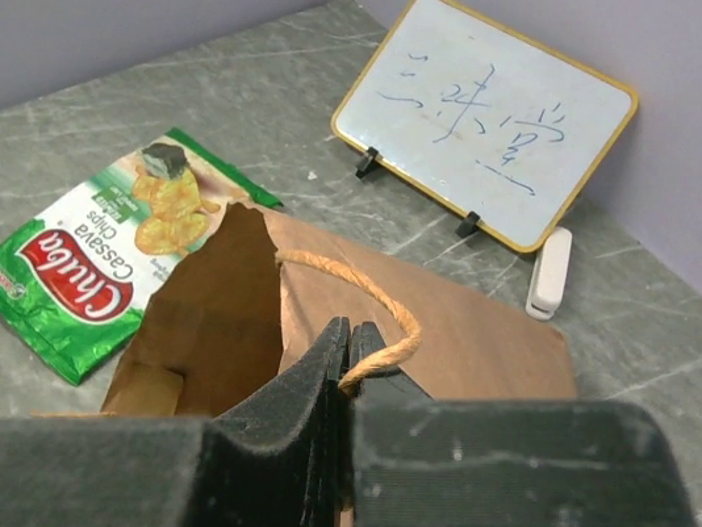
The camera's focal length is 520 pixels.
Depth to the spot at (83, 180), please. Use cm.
63.5 cm.
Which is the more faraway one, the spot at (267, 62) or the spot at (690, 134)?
The spot at (267, 62).
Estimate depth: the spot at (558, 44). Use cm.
58.6 cm.
